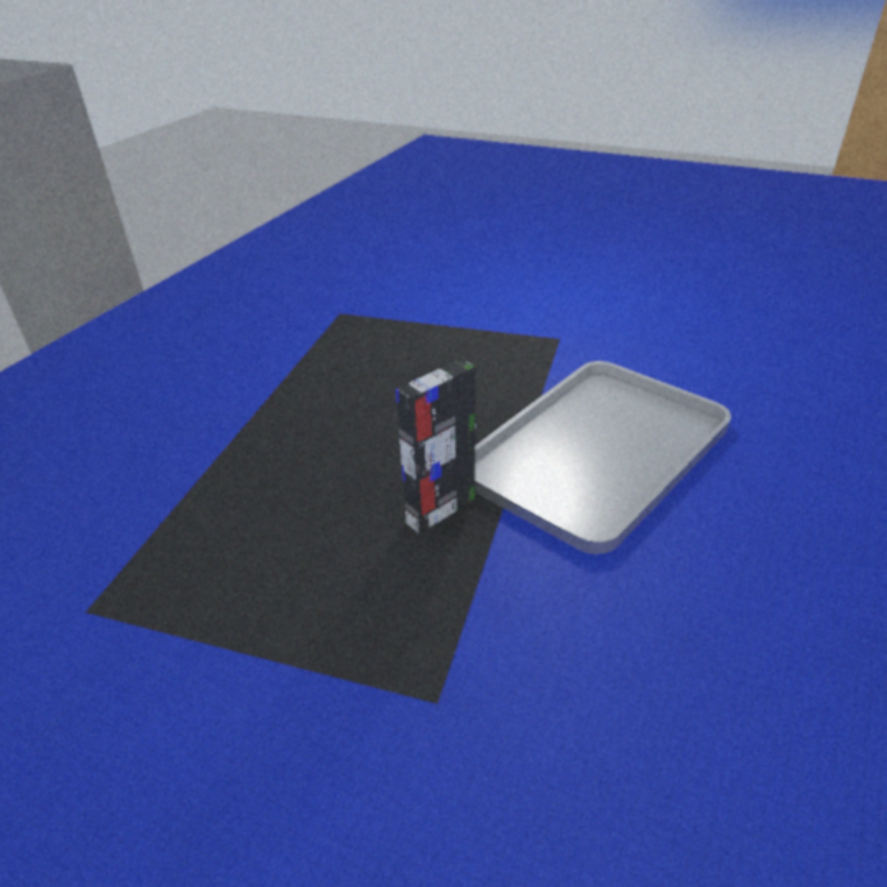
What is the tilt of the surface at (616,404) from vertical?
~90 degrees
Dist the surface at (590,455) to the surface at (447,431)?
~220 mm
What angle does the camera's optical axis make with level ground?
~38 degrees
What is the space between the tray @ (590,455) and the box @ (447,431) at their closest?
~6 mm
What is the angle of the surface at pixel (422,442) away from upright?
~0 degrees
